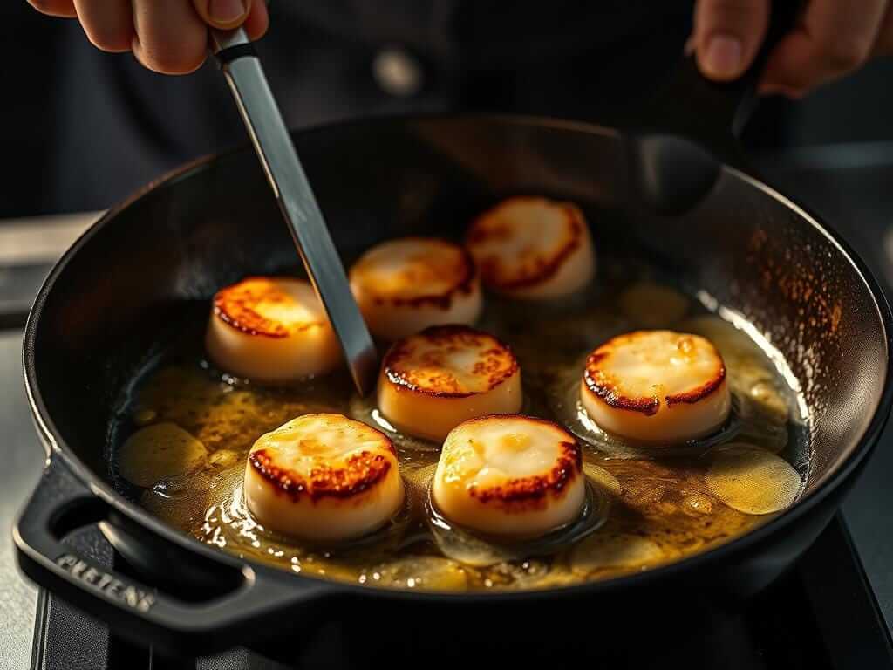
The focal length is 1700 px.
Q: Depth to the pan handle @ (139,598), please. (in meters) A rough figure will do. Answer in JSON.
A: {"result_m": 0.41}
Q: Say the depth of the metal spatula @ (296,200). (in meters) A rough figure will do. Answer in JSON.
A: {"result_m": 0.53}
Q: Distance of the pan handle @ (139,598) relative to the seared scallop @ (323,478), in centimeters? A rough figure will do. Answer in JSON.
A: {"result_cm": 8}
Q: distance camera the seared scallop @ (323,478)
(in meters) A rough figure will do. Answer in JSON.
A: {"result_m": 0.47}
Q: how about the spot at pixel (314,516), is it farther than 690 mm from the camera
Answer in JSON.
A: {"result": false}
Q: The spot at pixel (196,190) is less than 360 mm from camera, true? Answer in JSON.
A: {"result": false}
